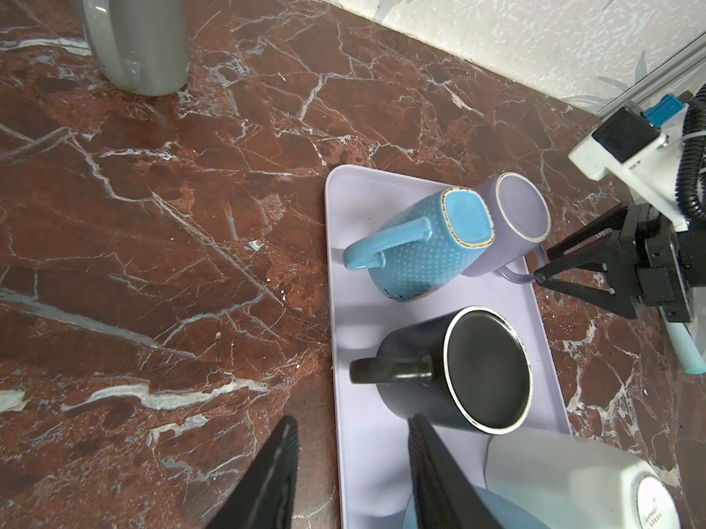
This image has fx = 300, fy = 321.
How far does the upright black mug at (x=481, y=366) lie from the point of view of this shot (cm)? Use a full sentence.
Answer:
Looking through the camera, the upright black mug at (x=481, y=366) is about 20.7 cm away.
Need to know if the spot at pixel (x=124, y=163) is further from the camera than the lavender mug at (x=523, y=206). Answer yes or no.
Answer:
no
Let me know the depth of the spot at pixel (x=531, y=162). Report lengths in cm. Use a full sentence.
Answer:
The distance between the lens and the spot at pixel (x=531, y=162) is 49.7 cm.
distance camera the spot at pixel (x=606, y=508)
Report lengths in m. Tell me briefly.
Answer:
The depth of the spot at pixel (x=606, y=508) is 0.200 m.
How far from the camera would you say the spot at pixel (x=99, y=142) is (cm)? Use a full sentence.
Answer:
The z-distance from the camera to the spot at pixel (x=99, y=142) is 24.7 cm.
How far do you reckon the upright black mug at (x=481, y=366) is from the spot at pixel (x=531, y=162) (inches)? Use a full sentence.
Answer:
Taking depth into account, the upright black mug at (x=481, y=366) and the spot at pixel (x=531, y=162) are 16.7 in apart.
